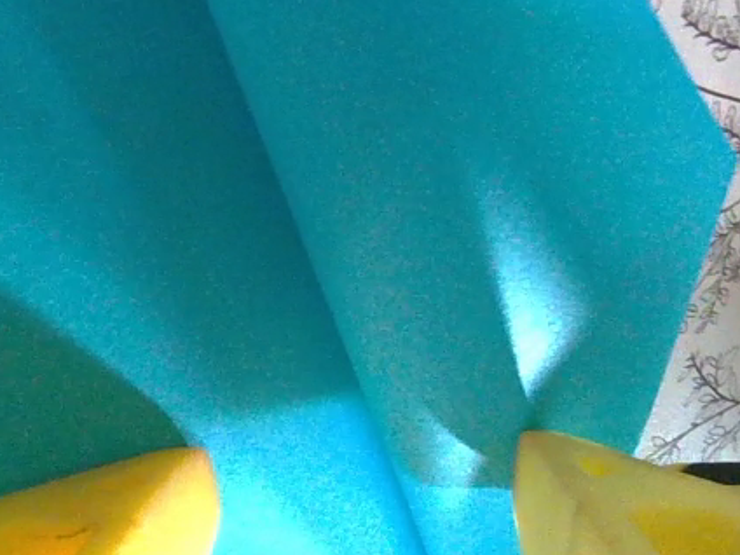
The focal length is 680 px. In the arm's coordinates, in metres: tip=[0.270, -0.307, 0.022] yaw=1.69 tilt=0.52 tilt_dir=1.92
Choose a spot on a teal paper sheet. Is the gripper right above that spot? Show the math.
Teal paper sheet: at (274, 133)
Going straight down, the gripper lands at: (335, 444)
Offset right in the picture ~ -0.007 m
Offset up in the picture ~ 0.046 m
Picture right, in the arm's axes = (cos(yaw), sin(yaw)) = (cos(1.69), sin(1.69)) = (-0.119, 0.993)
Picture up, in the arm's axes = (-sin(yaw), cos(yaw)) = (-0.993, -0.119)
Move = offset right * picture right + offset up * picture up = -0.007 * (-0.119, 0.993) + 0.046 * (-0.993, -0.119) = (-0.045, -0.012) m
Goal = tip + move = (0.270, -0.307) + (-0.045, -0.012) = (0.225, -0.319) m
Length of the move = sqrt((-0.045)**2 + (-0.012)**2) = 0.047 m
Lined up (within 0.02 m)? 0.047 >= 0.02, so no
